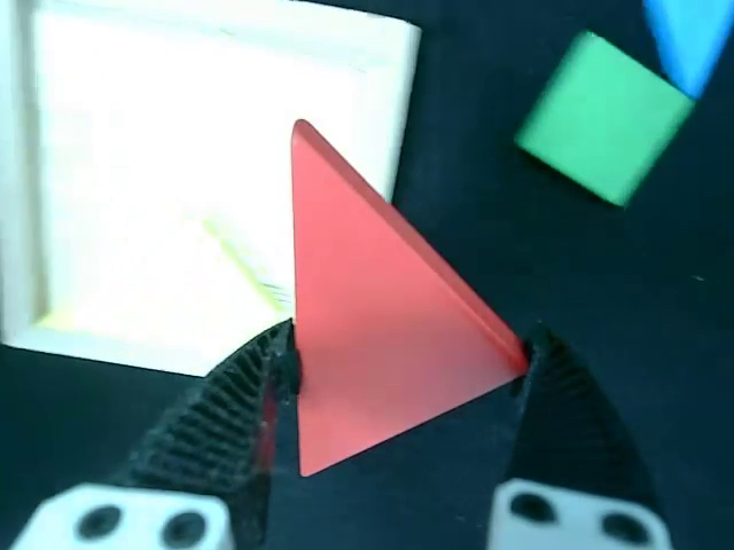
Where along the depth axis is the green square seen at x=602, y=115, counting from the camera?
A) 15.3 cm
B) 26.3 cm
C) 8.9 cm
A)

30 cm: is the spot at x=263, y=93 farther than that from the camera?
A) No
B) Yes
A)

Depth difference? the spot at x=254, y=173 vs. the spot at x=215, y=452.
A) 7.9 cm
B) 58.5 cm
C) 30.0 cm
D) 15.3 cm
A)

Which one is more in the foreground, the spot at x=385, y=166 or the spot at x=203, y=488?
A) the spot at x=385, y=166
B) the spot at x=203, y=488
B)

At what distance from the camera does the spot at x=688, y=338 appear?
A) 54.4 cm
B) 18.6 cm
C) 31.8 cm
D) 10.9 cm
B)

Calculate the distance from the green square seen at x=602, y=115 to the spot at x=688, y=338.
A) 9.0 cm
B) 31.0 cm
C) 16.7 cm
A)

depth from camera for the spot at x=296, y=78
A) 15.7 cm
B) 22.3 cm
A)

